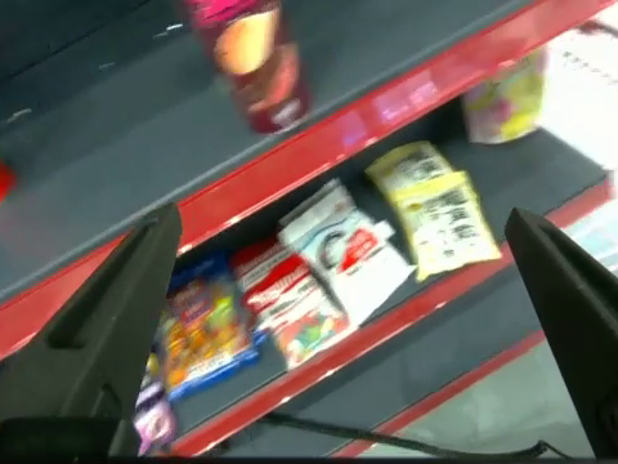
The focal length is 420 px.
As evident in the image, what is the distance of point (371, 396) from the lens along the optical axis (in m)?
1.00

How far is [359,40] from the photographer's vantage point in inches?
16.58

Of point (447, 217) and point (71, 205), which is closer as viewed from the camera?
point (71, 205)

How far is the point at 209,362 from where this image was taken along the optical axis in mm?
709

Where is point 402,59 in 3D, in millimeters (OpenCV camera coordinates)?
(82, -151, 377)

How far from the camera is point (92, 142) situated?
0.48 metres

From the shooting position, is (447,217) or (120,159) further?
(447,217)

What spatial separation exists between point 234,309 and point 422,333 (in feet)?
1.70

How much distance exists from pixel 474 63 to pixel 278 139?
0.628 feet

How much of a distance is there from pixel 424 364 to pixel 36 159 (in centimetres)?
87.5

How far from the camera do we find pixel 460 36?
1.237 ft

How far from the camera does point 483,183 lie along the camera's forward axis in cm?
78.1

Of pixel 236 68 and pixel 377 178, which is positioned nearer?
pixel 236 68

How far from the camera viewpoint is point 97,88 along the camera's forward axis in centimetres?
55.5

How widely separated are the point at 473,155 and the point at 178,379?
67.3 centimetres

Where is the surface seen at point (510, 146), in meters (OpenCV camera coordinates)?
(0.385, -0.163, 0.811)

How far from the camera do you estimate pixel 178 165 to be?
39.5cm
